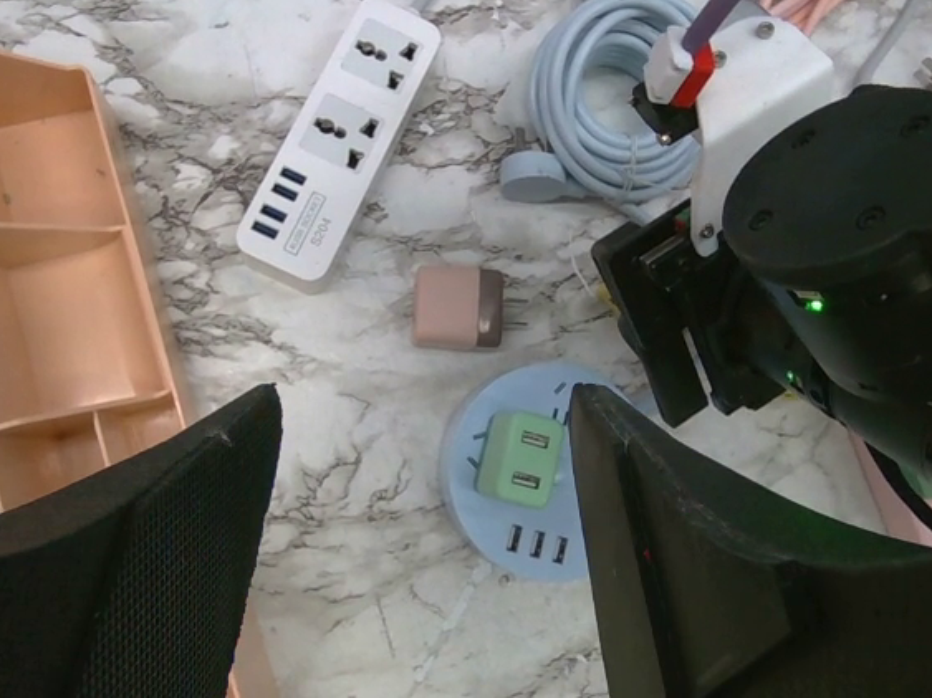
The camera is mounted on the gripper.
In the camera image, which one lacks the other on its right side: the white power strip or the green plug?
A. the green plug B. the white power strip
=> A
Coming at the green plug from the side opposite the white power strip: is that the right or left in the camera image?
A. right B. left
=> A
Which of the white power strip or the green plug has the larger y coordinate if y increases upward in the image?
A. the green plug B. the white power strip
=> B
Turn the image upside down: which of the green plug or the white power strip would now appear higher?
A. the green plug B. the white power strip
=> A
